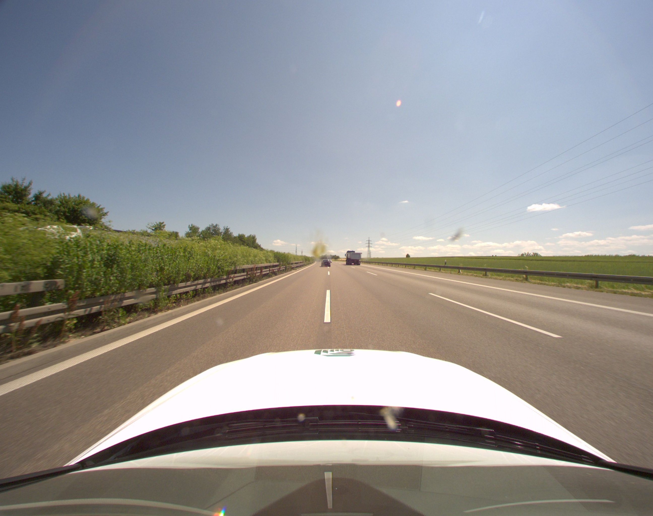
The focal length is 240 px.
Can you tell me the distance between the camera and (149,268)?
6571 mm

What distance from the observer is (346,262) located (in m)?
66.6

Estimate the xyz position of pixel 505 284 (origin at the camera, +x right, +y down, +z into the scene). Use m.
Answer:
(10.10, 1.58, 14.13)

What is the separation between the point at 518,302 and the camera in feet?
27.2

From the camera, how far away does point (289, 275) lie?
80.0ft

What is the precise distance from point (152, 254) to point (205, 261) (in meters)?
2.80

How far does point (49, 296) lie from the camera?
4.59 metres

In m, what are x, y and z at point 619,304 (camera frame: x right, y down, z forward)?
(9.12, 1.51, 7.73)

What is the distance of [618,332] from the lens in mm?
4909

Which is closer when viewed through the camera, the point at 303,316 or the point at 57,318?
the point at 57,318

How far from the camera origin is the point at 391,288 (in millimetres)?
12424

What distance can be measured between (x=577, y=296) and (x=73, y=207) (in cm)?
4614

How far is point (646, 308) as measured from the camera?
284 inches

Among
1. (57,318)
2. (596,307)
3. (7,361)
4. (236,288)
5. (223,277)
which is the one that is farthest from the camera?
(236,288)

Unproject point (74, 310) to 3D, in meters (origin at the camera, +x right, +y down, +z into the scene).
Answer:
(-4.95, 1.03, 4.71)

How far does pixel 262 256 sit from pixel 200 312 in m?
12.4

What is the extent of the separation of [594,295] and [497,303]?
16.8ft

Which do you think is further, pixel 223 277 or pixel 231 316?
pixel 223 277

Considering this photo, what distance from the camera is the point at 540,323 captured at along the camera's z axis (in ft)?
18.3

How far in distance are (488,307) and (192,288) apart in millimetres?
9866

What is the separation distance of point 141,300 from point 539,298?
12935 mm

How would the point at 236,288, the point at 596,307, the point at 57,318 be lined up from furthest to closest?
the point at 236,288 → the point at 596,307 → the point at 57,318

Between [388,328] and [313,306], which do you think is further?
[313,306]
